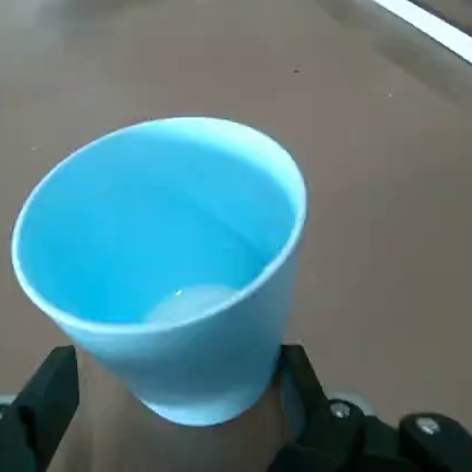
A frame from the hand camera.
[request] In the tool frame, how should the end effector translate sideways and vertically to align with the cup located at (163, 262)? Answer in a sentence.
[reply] In the gripper frame, pointing the fingers straight at the cup located at (163, 262) calls for a shift of 0.7 centimetres to the left and 3.1 centimetres up.
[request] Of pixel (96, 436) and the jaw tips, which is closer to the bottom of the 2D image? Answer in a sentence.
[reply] Pixel (96, 436) is closer to the bottom edge than the jaw tips.
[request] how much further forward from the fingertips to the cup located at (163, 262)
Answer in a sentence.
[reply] The remaining forward travel before the fingers are even with the cup located at (163, 262) is 1.2 centimetres.
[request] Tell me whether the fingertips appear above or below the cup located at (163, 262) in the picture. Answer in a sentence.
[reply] The fingertips appear below the cup located at (163, 262) in the picture.
